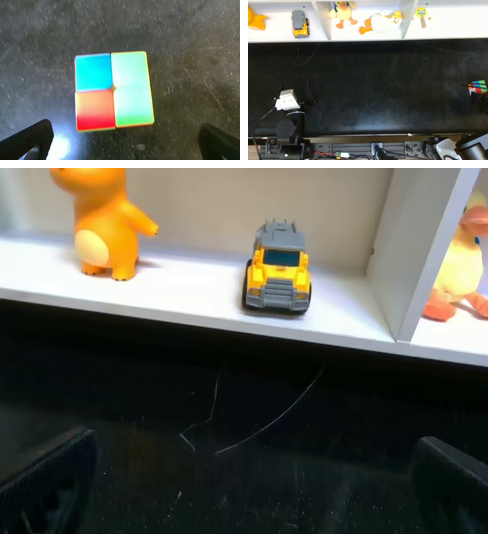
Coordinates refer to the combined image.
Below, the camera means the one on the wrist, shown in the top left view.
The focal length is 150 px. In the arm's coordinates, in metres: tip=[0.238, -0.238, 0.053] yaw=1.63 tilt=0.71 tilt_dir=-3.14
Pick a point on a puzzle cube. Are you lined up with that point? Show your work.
Puzzle cube: pixel (113, 90)
Going straight down, the gripper lands at: (126, 124)
Error right in the image ≈ -0.009 m
Error up in the image ≈ 0.022 m
Image right, in the arm's axes = (cos(yaw), sin(yaw)) = (cos(1.63), sin(1.63)) = (-0.059, 0.998)
Image up, in the arm's axes = (-sin(yaw), cos(yaw)) = (-0.998, -0.059)
Move = error right × image right + error up × image up = -0.009 × (-0.059, 0.998) + 0.022 × (-0.998, -0.059) = (-0.021, -0.010) m
New position = tip + move = (0.238, -0.238) + (-0.021, -0.010) = (0.217, -0.248) m
Length of the move = √((-0.021)² + (-0.010)²) = 0.023 m
Lined up (within 0.02 m)? 0.023 ≥ 0.02, so no
